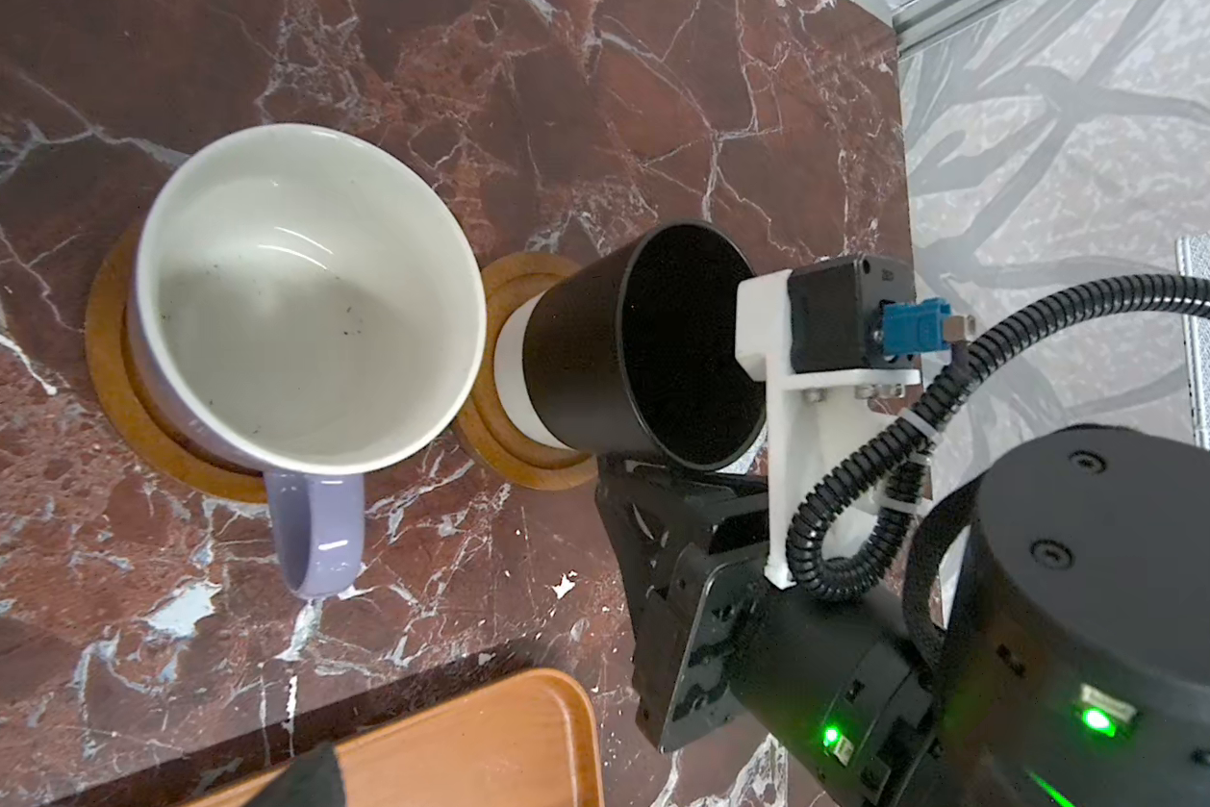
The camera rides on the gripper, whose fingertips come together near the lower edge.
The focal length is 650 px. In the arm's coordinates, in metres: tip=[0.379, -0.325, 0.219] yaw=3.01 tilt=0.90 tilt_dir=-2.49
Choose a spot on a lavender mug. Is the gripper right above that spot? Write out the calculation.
Lavender mug: at (307, 299)
Spot straight below the gripper: (280, 620)
Error right in the image: about 0.000 m
Error up in the image: about 0.114 m
Image right, in the arm's axes = (cos(yaw), sin(yaw)) = (cos(3.01), sin(3.01)) = (-0.991, 0.131)
Image up, in the arm's axes = (-sin(yaw), cos(yaw)) = (-0.131, -0.991)
Move = error right * image right + error up * image up = 0.000 * (-0.991, 0.131) + 0.114 * (-0.131, -0.991) = (-0.015, -0.113) m
New position = tip + move = (0.379, -0.325) + (-0.015, -0.113) = (0.364, -0.438) m
Length of the move = sqrt((-0.015)^2 + (-0.113)^2) = 0.114 m
Lined up (within 0.02 m)? 0.114 >= 0.02, so no
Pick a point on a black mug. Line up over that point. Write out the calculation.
Black mug: at (601, 349)
Spot straight below the gripper: (280, 620)
Error right in the image: about 0.072 m
Error up in the image: about 0.091 m
Image right, in the arm's axes = (cos(yaw), sin(yaw)) = (cos(3.01), sin(3.01)) = (-0.991, 0.131)
Image up, in the arm's axes = (-sin(yaw), cos(yaw)) = (-0.131, -0.991)
Move = error right * image right + error up * image up = 0.072 * (-0.991, 0.131) + 0.091 * (-0.131, -0.991) = (-0.083, -0.081) m
New position = tip + move = (0.379, -0.325) + (-0.083, -0.081) = (0.296, -0.406) m
Length of the move = sqrt((-0.083)^2 + (-0.081)^2) = 0.116 m
Lined up before the move (within 0.02 m)? 0.116 >= 0.02, so no
